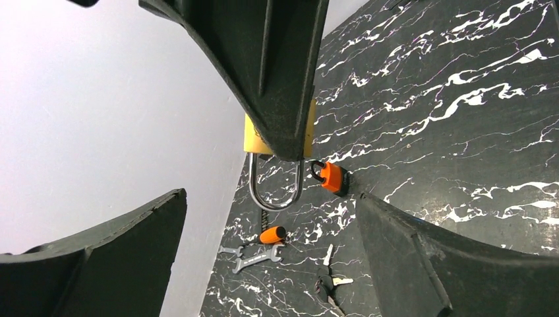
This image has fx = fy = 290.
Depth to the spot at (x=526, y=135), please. About 0.272 m from the camera.
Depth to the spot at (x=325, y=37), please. About 0.751 m from the camera.
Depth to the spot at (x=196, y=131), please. About 0.801 m from the camera.
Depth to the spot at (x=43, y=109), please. About 0.609 m from the camera.
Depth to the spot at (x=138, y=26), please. About 0.766 m from the camera.
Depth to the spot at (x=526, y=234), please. About 0.241 m from the camera.
